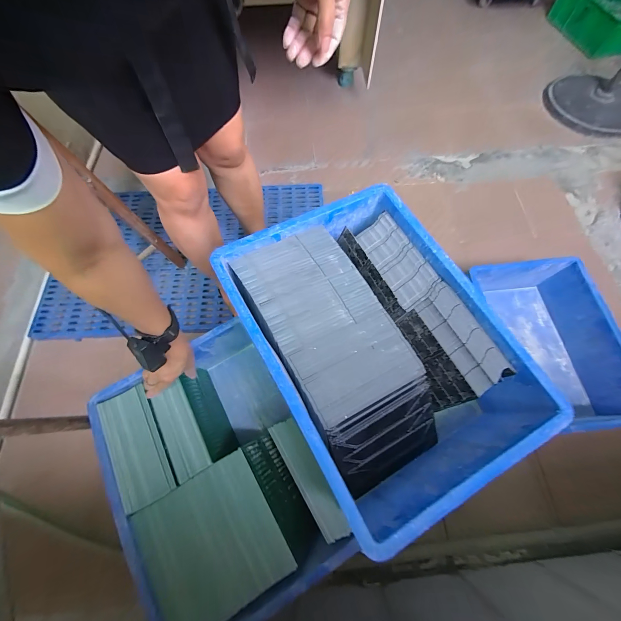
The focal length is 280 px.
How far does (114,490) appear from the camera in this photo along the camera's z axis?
1.606ft

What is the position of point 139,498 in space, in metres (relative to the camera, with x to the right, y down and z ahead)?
(-0.301, 0.331, 0.493)

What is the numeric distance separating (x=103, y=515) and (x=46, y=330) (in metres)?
0.59

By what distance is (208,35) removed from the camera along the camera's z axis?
436 millimetres

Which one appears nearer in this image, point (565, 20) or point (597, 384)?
point (597, 384)

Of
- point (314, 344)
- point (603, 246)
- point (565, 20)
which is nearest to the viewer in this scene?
point (314, 344)

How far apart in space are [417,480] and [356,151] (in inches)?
53.15

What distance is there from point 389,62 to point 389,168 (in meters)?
1.09

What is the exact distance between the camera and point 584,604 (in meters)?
0.54

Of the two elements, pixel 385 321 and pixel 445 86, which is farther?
pixel 445 86

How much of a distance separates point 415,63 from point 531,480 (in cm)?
220.8

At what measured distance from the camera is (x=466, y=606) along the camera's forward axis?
586 mm

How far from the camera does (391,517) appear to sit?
1.183 feet

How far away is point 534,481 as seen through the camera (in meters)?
0.77

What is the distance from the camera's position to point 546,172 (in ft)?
4.12

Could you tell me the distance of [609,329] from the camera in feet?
2.48

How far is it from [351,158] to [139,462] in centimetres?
132.2

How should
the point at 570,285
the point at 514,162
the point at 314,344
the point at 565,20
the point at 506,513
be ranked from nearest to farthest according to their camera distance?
the point at 314,344, the point at 506,513, the point at 570,285, the point at 514,162, the point at 565,20

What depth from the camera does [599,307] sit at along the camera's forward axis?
77.7 cm

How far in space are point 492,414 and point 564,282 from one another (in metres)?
0.67

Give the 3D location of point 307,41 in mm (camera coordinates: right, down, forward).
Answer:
(-5, -360, 375)

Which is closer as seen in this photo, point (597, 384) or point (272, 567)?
point (272, 567)

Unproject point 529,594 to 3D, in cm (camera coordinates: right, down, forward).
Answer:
(45.7, 59.2, 58.4)
